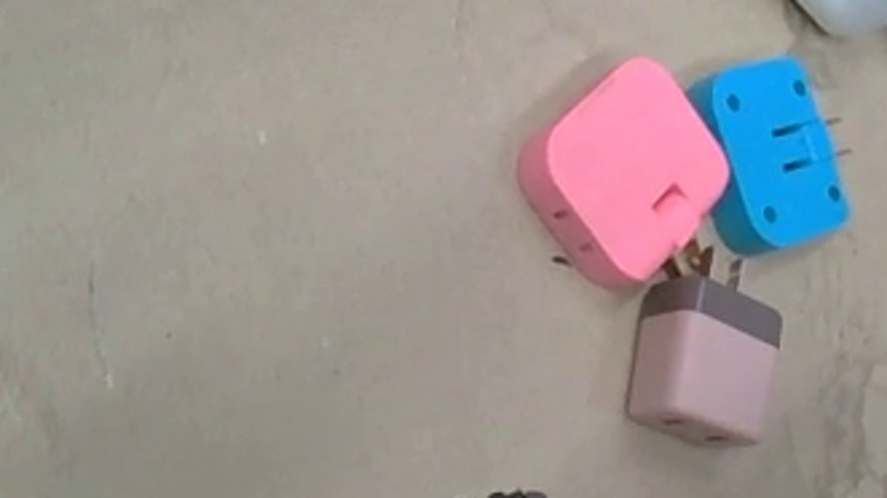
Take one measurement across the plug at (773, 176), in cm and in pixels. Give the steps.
Physical size ~ 6.3 cm
Opposite edges: (751, 66), (787, 245)
Apparent size = sqrt((787 - 751)**2 + (245 - 66)**2) = 183 px
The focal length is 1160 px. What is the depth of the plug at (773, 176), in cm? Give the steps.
Distance = focal length * physical size / apparent size = 1160 * 6.3 / 183 = 39.9 cm
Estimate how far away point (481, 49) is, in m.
0.353
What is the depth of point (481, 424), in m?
0.330
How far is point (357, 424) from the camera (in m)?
0.307
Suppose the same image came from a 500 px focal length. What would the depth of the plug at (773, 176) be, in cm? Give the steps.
Distance = focal length * physical size / apparent size = 500 * 6.3 / 183 = 17.2 cm
